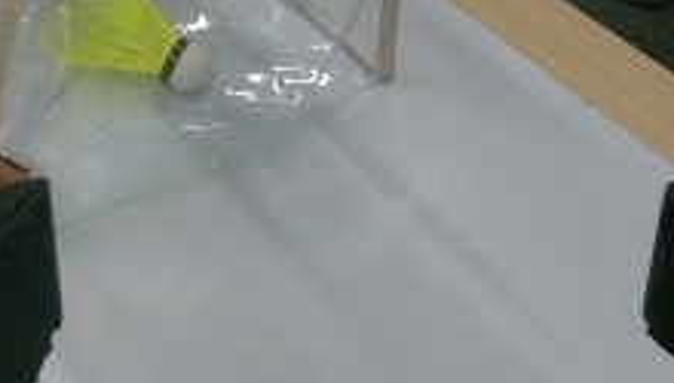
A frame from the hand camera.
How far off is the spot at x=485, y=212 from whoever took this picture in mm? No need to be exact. 341 millimetres
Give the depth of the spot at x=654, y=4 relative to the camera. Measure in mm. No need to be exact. 1550 millimetres
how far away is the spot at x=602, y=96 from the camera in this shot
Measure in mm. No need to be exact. 434 millimetres
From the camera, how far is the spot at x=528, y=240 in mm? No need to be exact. 334 millimetres
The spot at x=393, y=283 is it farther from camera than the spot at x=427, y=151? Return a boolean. false
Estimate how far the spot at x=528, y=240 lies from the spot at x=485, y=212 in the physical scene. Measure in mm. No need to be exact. 24 millimetres
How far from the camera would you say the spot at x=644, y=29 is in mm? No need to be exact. 1493 millimetres
